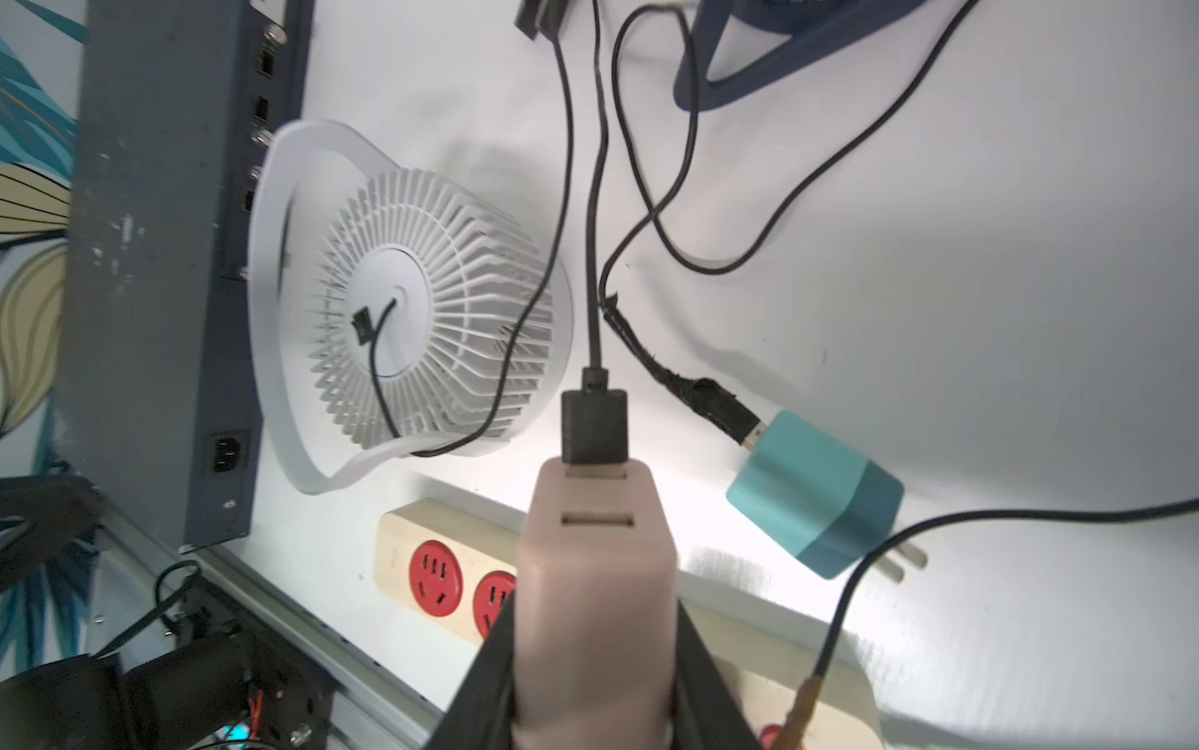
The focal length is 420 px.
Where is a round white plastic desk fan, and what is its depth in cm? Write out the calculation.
Position in the image: (426, 248)
Edges: (297, 487), (422, 171)
Span in the image = √((422 − 297)² + (487 − 171)²) = 340 px
Real span ≈ 14.3 cm
Distance from the camera = focal length × real span ÷ span in the image = 420 × 14.3 ÷ 340 = 17.7 cm
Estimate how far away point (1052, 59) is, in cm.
14.5
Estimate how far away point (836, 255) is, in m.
0.172
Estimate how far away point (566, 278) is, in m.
0.222
